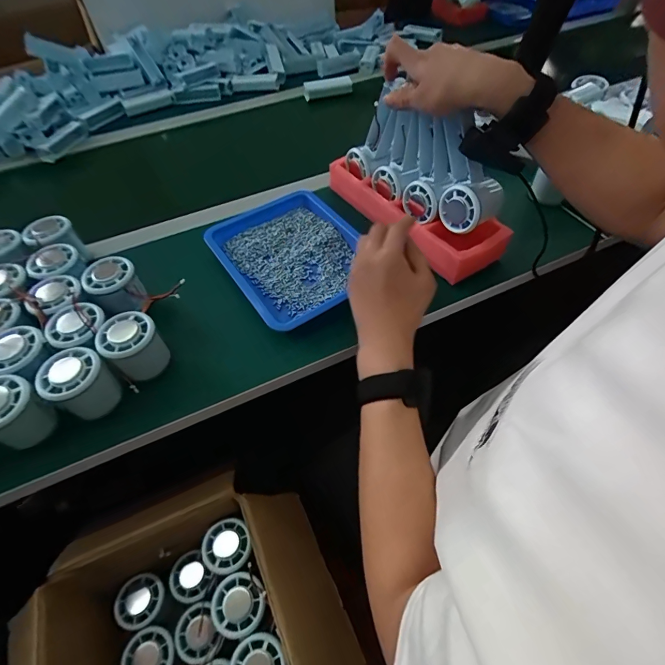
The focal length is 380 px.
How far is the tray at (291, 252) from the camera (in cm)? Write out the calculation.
Edges: (256, 208), (332, 308)
Actual size ≈ 17.1 cm
Size in the image = √((332 - 256)² + (308 - 208)²) = 126 px
Depth = focal length × actual size / size in the image = 380 × 17.1 / 126 = 51.6 cm
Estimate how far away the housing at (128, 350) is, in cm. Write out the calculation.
Edges: (106, 320), (165, 370)
Actual size ≈ 8.3 cm
Size in the image = √((165 - 106)² + (370 - 320)²) = 77 px
Depth = focal length × actual size / size in the image = 380 × 8.3 / 77 = 41.0 cm
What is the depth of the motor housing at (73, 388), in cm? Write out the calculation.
Edges: (50, 357), (108, 414)
Actual size ≈ 8.3 cm
Size in the image = √((108 - 50)² + (414 - 357)²) = 81 px
Depth = focal length × actual size / size in the image = 380 × 8.3 / 81 = 38.9 cm
